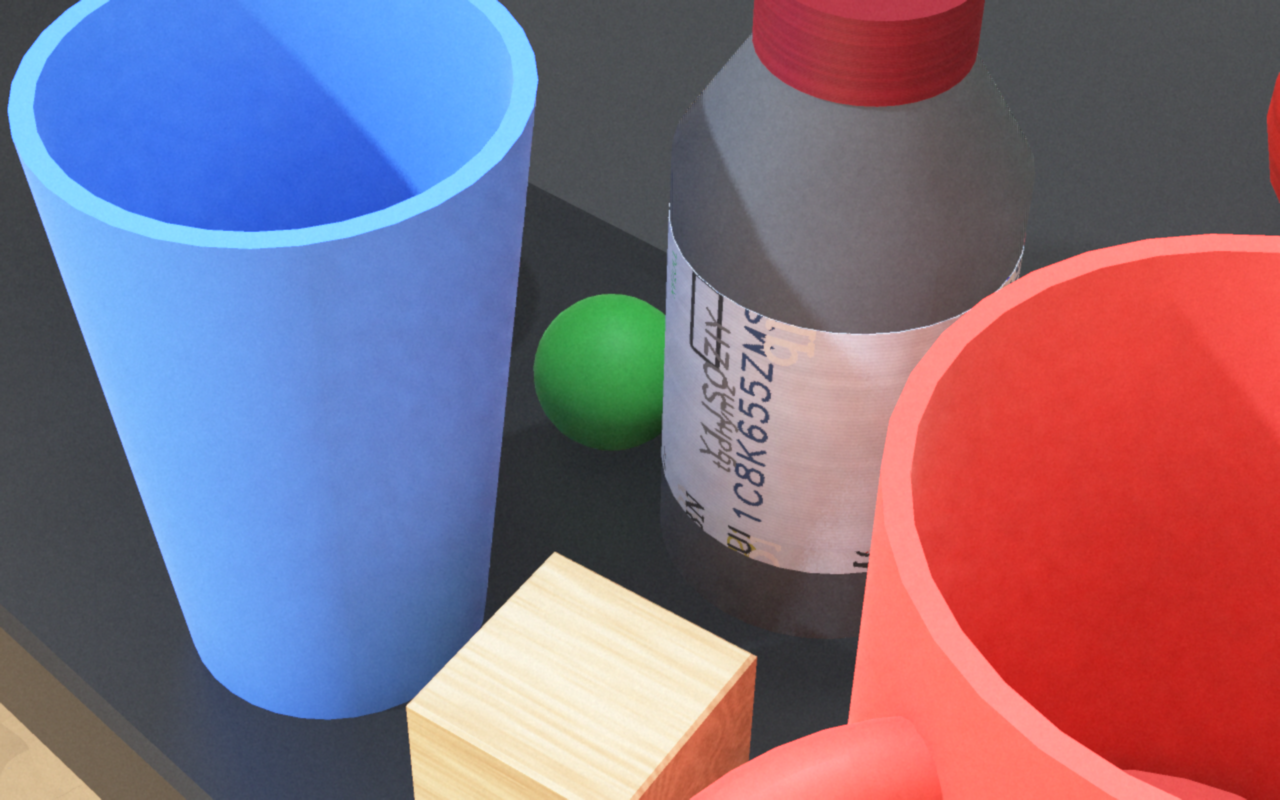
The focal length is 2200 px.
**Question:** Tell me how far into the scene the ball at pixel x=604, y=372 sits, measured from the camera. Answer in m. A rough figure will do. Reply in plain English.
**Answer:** 0.35 m.

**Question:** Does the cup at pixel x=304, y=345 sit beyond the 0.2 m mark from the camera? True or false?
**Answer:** True

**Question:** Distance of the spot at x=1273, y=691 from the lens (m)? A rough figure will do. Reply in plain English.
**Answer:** I'd say 0.30 m.

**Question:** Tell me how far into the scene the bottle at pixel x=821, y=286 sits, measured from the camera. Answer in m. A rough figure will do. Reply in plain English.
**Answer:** About 0.29 m.

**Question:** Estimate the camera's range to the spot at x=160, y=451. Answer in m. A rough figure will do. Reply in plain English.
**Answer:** Close to 0.29 m.

